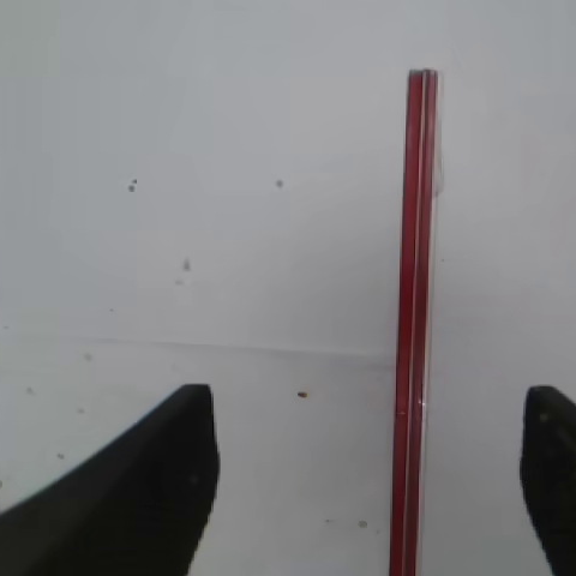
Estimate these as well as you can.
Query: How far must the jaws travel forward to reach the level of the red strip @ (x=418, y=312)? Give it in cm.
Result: 10 cm
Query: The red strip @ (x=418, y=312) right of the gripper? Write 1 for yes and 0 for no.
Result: 1
